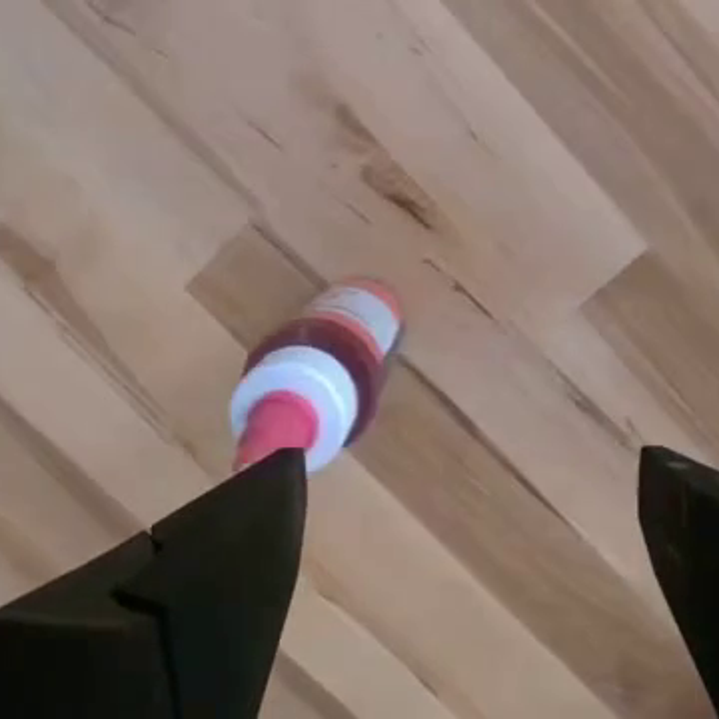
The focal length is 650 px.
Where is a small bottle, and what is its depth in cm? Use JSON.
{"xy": [302, 402], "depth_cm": 14.2}
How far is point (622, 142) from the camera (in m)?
0.210
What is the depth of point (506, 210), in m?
0.219
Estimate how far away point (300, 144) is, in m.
0.219
